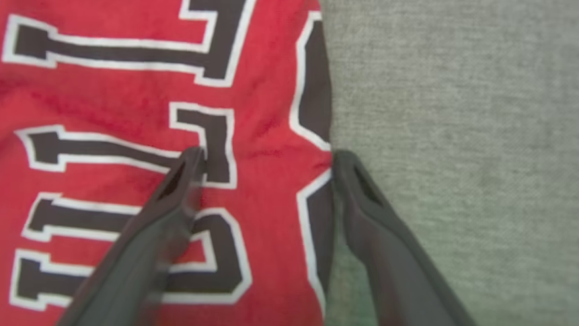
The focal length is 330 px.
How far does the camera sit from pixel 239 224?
9.0 cm

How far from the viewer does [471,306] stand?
0.313ft

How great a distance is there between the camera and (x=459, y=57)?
9.9 centimetres

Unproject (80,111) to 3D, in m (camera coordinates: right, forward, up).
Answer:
(-0.062, 0.093, 0.015)

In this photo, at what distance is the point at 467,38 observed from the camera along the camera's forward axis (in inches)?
3.90

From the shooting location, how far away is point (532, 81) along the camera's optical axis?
0.316ft

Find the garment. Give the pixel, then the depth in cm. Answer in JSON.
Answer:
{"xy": [111, 76], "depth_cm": 9.0}

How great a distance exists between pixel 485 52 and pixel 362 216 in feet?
0.209

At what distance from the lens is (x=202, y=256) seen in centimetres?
8.8

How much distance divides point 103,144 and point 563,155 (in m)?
0.130

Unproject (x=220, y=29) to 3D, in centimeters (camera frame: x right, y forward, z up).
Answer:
(-1.8, 8.4, 3.6)

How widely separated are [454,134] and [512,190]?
0.022 metres

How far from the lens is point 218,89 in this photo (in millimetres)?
90

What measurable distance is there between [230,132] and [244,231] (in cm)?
2.8

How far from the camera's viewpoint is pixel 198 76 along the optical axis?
0.294 ft
